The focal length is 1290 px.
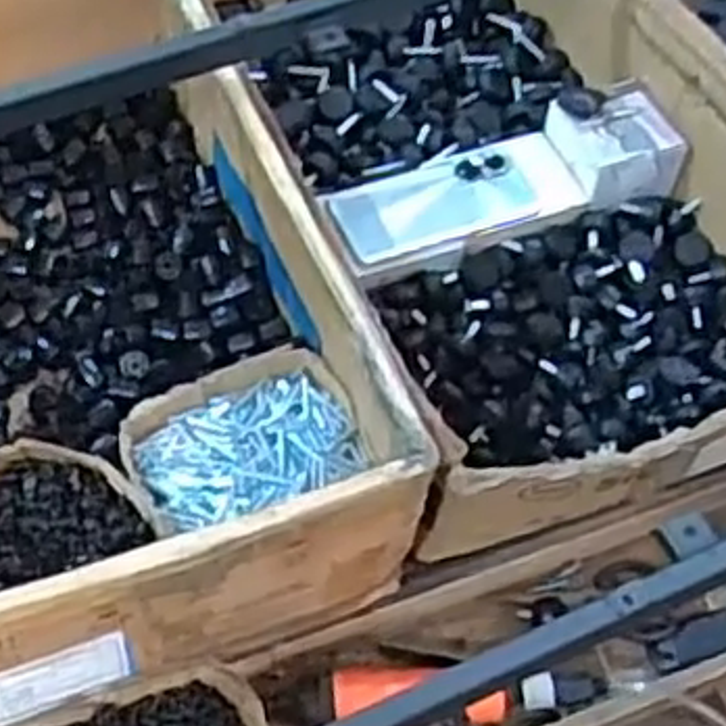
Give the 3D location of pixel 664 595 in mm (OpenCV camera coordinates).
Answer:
(153, 118, 672)

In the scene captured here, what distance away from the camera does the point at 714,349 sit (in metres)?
1.019

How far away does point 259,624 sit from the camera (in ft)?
2.746

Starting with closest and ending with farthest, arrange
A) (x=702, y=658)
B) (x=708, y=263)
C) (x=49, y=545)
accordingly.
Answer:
(x=49, y=545), (x=702, y=658), (x=708, y=263)

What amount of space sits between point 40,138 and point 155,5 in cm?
14.8

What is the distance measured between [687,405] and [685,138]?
22.0 centimetres

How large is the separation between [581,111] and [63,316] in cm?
44.2

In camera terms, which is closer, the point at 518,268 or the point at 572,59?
the point at 518,268

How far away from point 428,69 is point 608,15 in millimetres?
163

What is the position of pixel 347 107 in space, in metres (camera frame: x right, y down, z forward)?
(-0.014, -0.223, 1.119)

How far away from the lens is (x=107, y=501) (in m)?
0.845

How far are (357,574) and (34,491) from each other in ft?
0.728

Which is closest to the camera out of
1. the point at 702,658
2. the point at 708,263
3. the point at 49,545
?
the point at 49,545

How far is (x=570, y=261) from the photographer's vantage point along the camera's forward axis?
103.6cm

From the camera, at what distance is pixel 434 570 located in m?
0.935

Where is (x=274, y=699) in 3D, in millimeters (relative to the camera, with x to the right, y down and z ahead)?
(-60, 227, 873)

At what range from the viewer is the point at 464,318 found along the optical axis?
100.5cm

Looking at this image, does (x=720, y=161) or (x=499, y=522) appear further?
(x=720, y=161)

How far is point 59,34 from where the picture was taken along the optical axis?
3.373ft

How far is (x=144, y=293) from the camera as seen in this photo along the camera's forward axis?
0.997 m

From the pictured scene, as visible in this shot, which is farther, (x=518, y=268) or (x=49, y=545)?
(x=518, y=268)

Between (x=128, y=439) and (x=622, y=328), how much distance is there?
402mm

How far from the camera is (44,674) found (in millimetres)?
782
